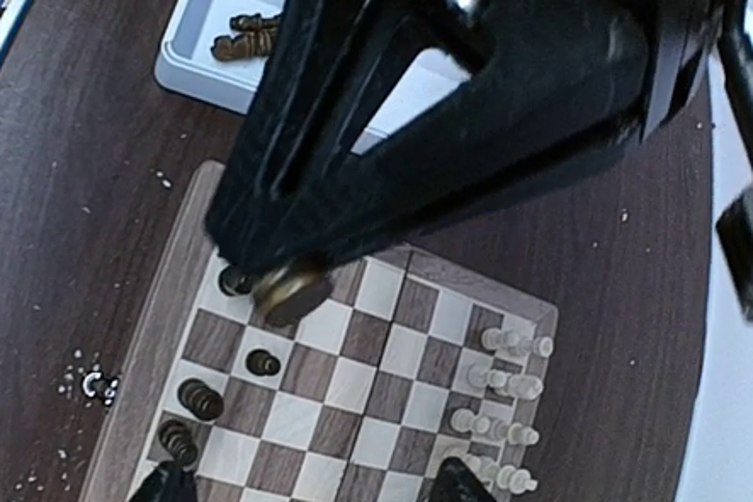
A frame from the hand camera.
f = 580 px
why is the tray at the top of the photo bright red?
it isn't red, the tray at the top is white.

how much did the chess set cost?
i can't tell the price of the chess set from a photo.

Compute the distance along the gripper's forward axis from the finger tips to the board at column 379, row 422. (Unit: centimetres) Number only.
18

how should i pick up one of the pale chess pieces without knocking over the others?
grip its top gently and lift straight up

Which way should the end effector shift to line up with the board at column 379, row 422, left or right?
right

